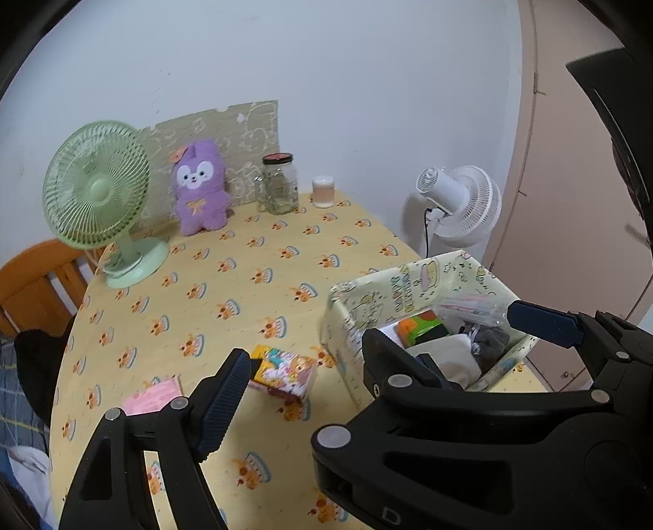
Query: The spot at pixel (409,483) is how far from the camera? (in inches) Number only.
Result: 1.4
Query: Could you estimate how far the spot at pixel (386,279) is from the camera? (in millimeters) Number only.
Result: 257
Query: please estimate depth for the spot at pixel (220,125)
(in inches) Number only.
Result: 20.4
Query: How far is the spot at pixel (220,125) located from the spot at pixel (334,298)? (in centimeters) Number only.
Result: 54.6
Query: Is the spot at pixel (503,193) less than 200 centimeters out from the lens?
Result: Yes
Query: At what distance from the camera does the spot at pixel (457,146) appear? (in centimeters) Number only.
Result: 80.5
